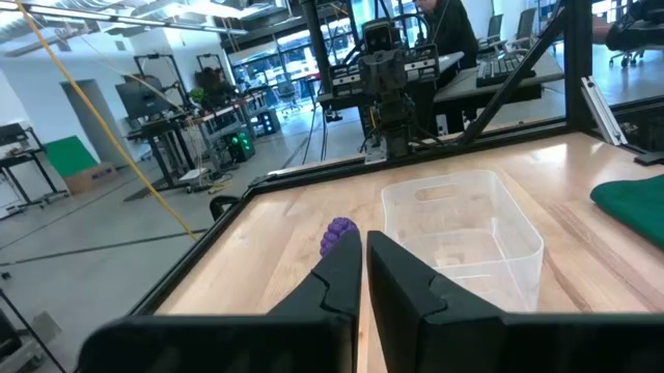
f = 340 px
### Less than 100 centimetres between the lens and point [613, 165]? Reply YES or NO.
YES

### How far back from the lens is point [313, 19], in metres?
about 1.196 metres

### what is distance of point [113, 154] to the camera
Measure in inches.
about 236.6 inches

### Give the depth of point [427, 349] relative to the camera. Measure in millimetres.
about 58 millimetres

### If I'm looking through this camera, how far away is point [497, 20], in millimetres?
about 4858 millimetres

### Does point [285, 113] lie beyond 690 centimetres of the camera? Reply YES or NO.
NO

